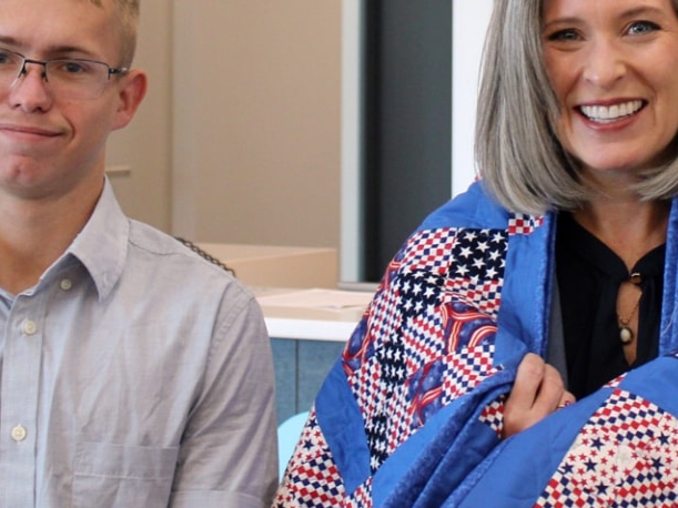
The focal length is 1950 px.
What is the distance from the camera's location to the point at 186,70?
9310mm

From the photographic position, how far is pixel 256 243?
9.88 m

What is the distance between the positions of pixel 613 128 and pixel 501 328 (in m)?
0.21

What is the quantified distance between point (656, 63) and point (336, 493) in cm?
50

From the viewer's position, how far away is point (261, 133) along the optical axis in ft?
31.9

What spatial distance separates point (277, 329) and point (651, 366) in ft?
6.41

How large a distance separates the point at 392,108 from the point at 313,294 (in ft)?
26.2

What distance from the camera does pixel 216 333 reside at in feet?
6.05

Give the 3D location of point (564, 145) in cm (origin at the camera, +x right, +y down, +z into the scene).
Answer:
(22, -10, 186)

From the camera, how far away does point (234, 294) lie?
188 centimetres

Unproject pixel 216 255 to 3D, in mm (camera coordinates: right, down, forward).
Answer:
(-350, 4, 5648)

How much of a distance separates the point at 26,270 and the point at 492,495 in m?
0.50

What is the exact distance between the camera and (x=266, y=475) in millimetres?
1848

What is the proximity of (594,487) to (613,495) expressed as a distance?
2cm

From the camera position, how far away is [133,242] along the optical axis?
1.89 m

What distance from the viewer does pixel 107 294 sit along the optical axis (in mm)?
1833

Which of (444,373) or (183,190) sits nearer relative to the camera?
(444,373)

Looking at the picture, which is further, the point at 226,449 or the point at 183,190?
the point at 183,190

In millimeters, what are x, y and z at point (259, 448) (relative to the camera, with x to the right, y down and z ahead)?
(-74, 182, 1839)

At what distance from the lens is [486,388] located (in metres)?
1.71
